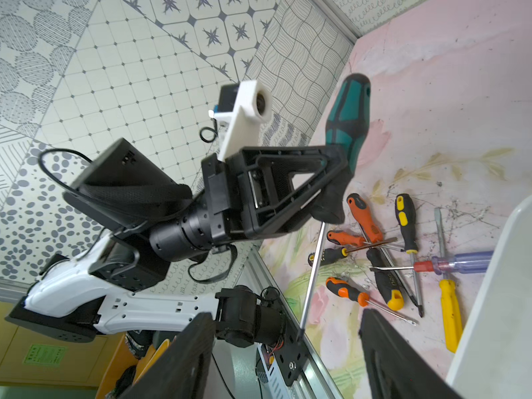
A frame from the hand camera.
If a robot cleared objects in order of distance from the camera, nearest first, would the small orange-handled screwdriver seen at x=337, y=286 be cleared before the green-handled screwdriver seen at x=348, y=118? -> No.
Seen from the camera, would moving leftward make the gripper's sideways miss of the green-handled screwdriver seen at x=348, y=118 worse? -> Yes.
